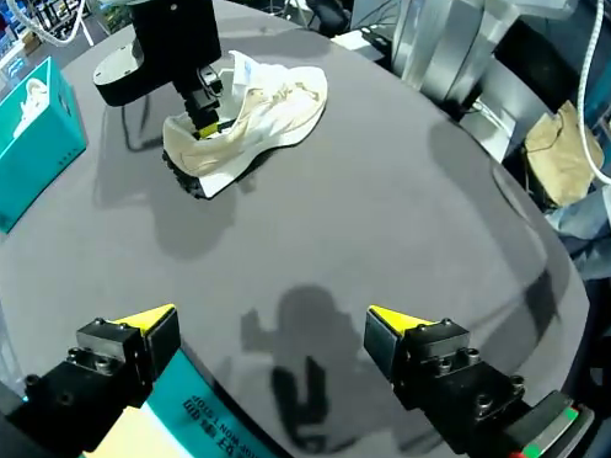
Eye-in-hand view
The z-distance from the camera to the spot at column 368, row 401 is 0.264 m.
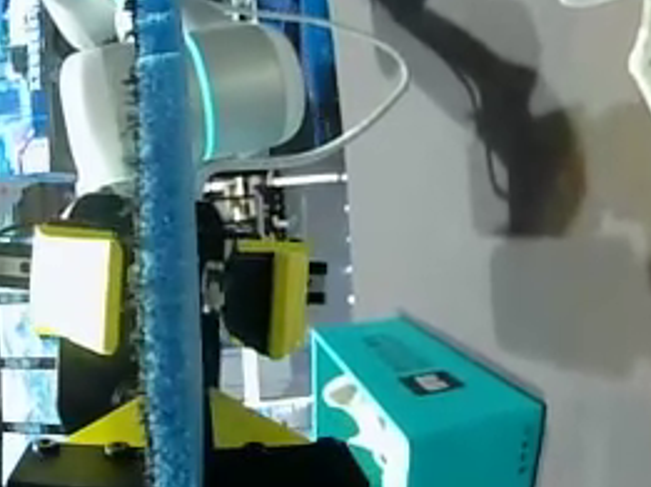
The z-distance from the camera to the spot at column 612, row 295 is 0.355 m.
